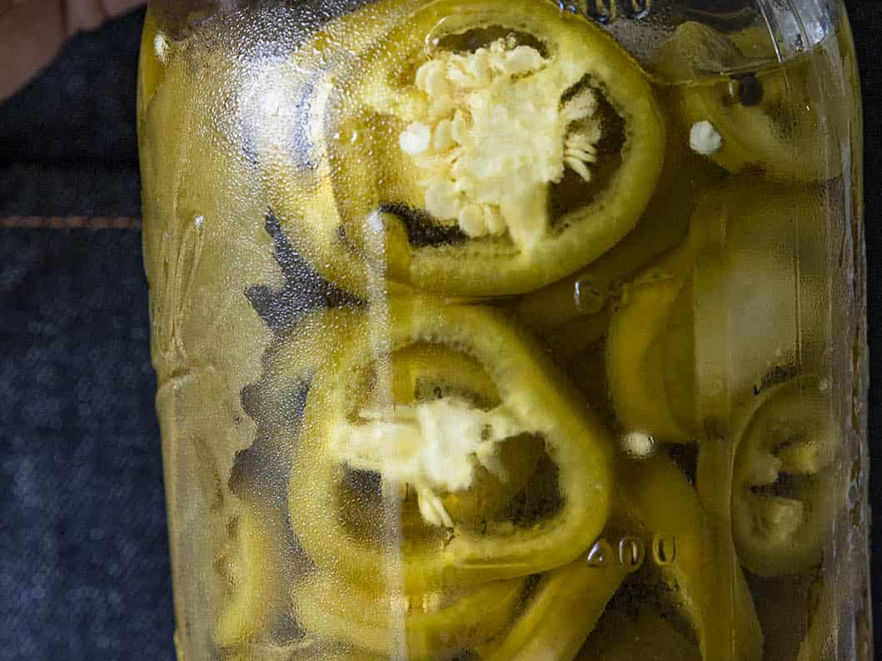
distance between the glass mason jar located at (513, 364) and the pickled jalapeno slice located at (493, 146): 0.028m
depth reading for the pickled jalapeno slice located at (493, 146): 0.306m
